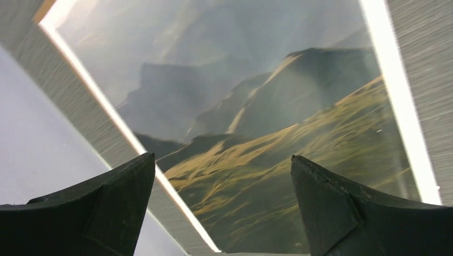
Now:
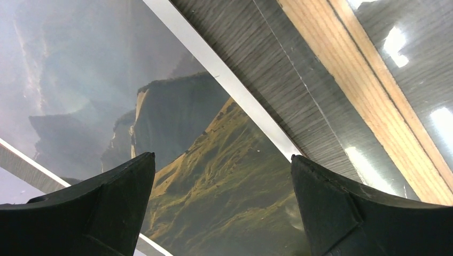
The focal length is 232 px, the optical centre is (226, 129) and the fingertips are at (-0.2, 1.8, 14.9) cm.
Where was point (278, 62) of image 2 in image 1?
[442, 51]
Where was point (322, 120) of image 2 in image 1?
out of view
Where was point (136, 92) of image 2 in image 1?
[285, 55]
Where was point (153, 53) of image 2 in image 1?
[329, 21]
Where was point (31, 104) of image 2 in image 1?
[156, 50]
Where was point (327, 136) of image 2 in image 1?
[450, 128]
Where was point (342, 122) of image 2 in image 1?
out of view
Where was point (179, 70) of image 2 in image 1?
[345, 42]
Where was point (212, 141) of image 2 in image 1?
[336, 115]
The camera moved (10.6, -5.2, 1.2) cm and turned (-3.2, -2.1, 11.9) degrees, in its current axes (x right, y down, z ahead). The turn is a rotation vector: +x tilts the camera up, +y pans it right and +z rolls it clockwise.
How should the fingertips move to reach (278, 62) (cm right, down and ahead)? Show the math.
Same point in image 1: (442, 51)
Lens distortion: small
With the camera's turn undone = (442, 51) rotated by (3.2, 2.1, -11.9) degrees = (441, -14)
Shift in x = 441 - 278 = 163 px
Pixels from centre = 441 - 226 = 215 px
Depth = (focal length * move right - pixels from centre * move ahead) / shift = (232 * 10.6 - 215 * 1.2) / 163 = (2459.2 - 258) / 163 = 2201.2 / 163 = 13.5 cm
Right of the camera = (x - centre x) * depth / focal length = (278 - 226) * 13.5 / 232 = 3.0 cm
Down from the camera = (y - centre y) * depth / focal length = (62 - 129) * 13.5 / 232 = -3.9 cm
Offset = (right, down, depth) - fingertips = (3.0, -3.9, 13.5) - (-0.2, 1.8, 14.9) = (3.2, -5.7, -1.4) cm
Between the fingers? no
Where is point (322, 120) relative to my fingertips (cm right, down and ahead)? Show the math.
Same point in image 1: out of view, so can't triangulate
Depth by eye ≈ 14.1 cm
Right of the camera = (x - centre x) * depth / focal length = (322 - 226) * 14.1 / 232 = 5.8 cm
Down from the camera = (y - centre y) * depth / focal length = (120 - 129) * 14.1 / 232 = -0.5 cm
Offset = (right, down, depth) - fingertips = (5.8, -0.5, 14.1) - (-0.2, 1.8, 14.9) = (6.0, -2.3, -0.8) cm
Between the fingers? no
